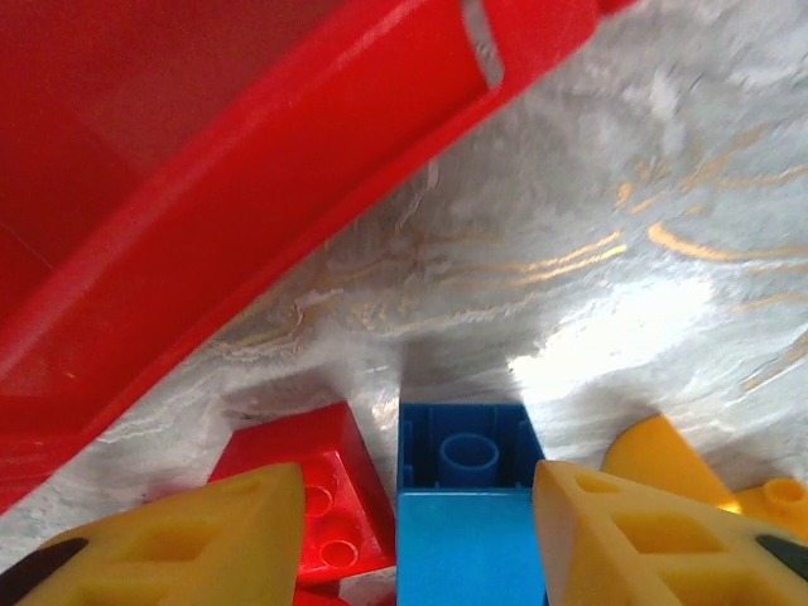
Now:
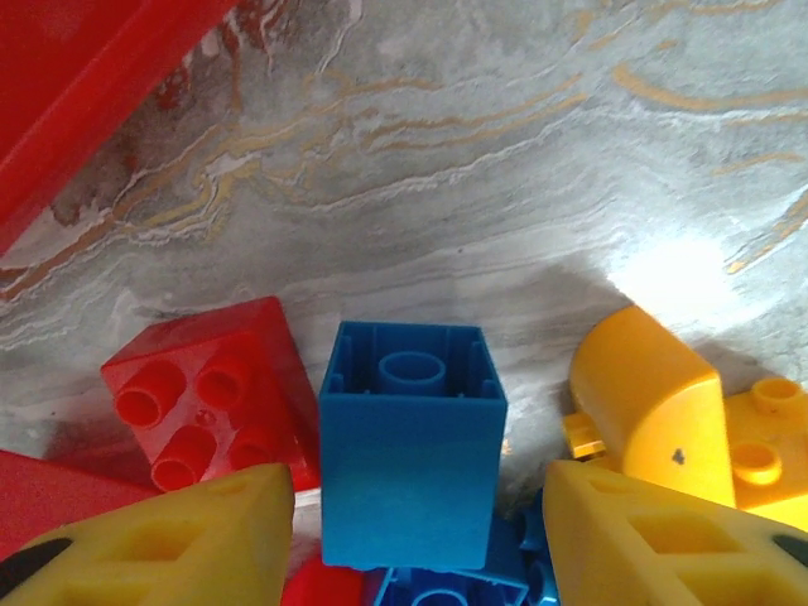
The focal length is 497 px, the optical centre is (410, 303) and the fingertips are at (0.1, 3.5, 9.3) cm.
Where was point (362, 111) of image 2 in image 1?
[434, 258]
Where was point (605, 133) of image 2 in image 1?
[641, 277]
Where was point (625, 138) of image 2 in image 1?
[658, 281]
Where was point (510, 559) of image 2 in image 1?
out of view
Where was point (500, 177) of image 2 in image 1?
[549, 311]
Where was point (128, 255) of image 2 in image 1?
[221, 368]
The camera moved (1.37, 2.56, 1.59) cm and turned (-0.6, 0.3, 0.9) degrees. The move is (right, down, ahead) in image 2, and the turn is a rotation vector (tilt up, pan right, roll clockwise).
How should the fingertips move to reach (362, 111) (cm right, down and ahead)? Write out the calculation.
Same point in image 1: (434, 258)
Lens distortion: small
With the camera's turn undone = (434, 258) rotated by (0.6, -0.3, -0.9) degrees = (431, 252)
Parallax in y = 252 - 111 = 141 px
Pixels from centre = 252 - 303 = -51 px
Depth = (focal length * move down - pixels from centre * move ahead) / parallax = (497 * 2.56 - (-51) * 1.59) / 141 = (1272.32 - (-81.09)) / 141 = 1353.41 / 141 = 9.6 cm
Right of the camera = (x - centre x) * depth / focal length = (362 - 410) * 9.6 / 497 = -0.9 cm
Down from the camera = (y - centre y) * depth / focal length = (111 - 303) * 9.6 / 497 = -3.7 cm
From the fingertips = (right, down, depth) - fingertips = (-0.9, -3.7, 9.6) - (0.1, 3.5, 9.3) = (-1.0, -7.2, 0.3) cm
If I closed now, would that point be between the fingertips? no
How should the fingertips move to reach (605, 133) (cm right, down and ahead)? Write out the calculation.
Same point in image 1: (641, 277)
Lens distortion: small
With the camera's turn undone = (641, 277) rotated by (0.6, -0.3, -0.9) degrees = (638, 268)
Parallax in y = 268 - 133 = 135 px
Pixels from centre = 268 - 303 = -35 px
Depth = (focal length * move down - pixels from centre * move ahead) / parallax = (497 * 2.56 - (-35) * 1.59) / 135 = (1272.32 - (-55.65)) / 135 = 1327.97 / 135 = 9.8 cm
Right of the camera = (x - centre x) * depth / focal length = (605 - 410) * 9.8 / 497 = 3.8 cm
Down from the camera = (y - centre y) * depth / focal length = (133 - 303) * 9.8 / 497 = -3.4 cm
From the fingertips = (right, down, depth) - fingertips = (3.8, -3.4, 9.8) - (0.1, 3.5, 9.3) = (3.7, -6.9, 0.5) cm
If I closed now, would that point be between the fingertips? no
